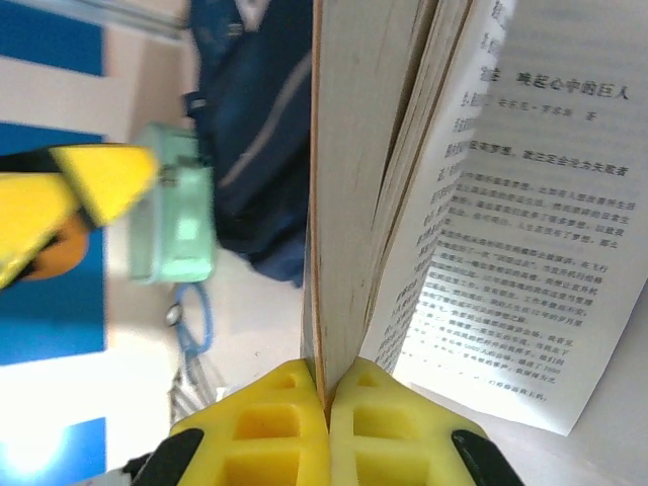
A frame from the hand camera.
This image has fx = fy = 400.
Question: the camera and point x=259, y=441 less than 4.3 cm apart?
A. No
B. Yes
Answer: A. No

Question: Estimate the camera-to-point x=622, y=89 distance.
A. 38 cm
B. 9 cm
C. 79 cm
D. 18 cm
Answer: D. 18 cm

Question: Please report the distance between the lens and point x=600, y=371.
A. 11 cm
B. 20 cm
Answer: B. 20 cm

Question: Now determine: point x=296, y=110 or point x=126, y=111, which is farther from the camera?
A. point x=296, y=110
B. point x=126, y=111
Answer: B. point x=126, y=111

